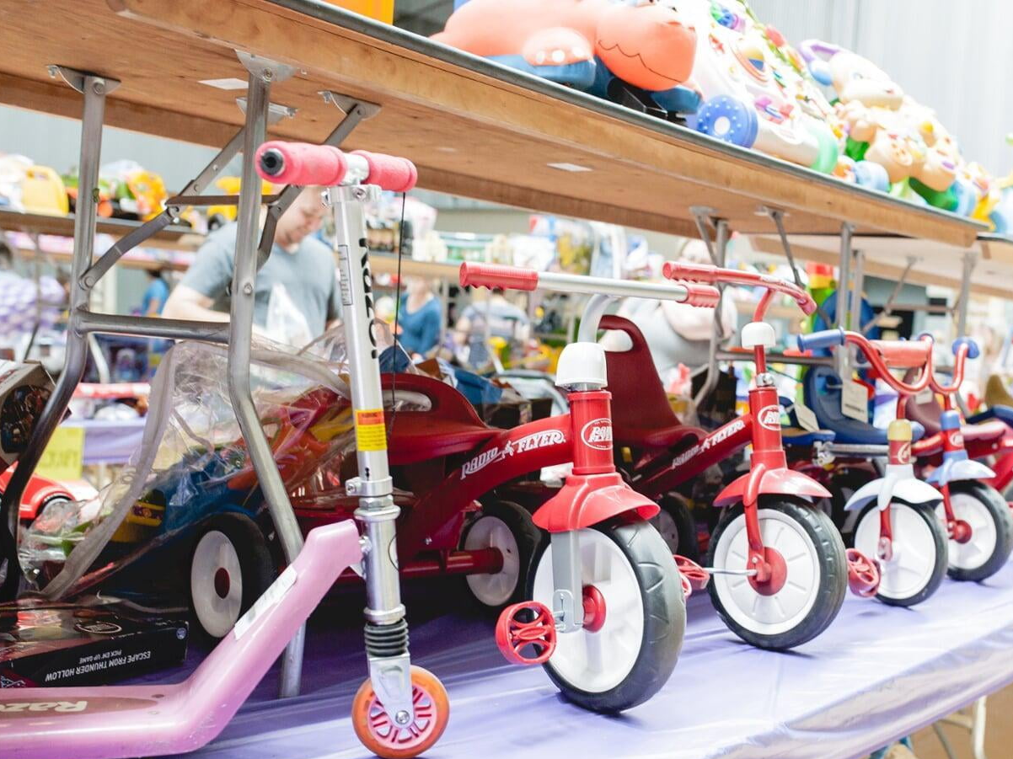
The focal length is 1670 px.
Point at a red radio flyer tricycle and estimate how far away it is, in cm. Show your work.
Location: (565, 542)
Edges: (459, 271), (618, 712)
Span in pixels = √((618 − 459)² + (712 − 271)²) = 469 px
Real span ≈ 60.3 cm
Depth = focal length × real span ÷ span in pixels = 1670 × 60.3 ÷ 469 = 214.7 cm
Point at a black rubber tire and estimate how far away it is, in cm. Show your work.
Location: (655, 618)
Edges: (621, 712), (647, 523)
Span in pixels = √((647 − 621)² + (712 − 523)²) = 191 px
Real span ≈ 23.7 cm
Depth = focal length × real span ÷ span in pixels = 1670 × 23.7 ÷ 191 = 207.2 cm
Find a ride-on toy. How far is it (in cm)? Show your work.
Location: (760, 505)
Edges: (666, 265), (803, 640)
Span in pixels = √((803 − 666)² + (640 − 265)²) = 399 px
Real span ≈ 59.7 cm
Depth = focal length × real span ÷ span in pixels = 1670 × 59.7 ÷ 399 = 249.9 cm
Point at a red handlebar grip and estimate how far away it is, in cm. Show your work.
Location: (301, 163)
Edges: (256, 159), (345, 168)
Span in pixels = √((345 − 256)² + (168 − 159)²) = 89 px
Real span ≈ 9.7 cm
Depth = focal length × real span ÷ span in pixels = 1670 × 9.7 ÷ 89 = 182.0 cm
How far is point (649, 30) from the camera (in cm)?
253.8
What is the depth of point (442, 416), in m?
2.54
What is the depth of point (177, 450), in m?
2.42
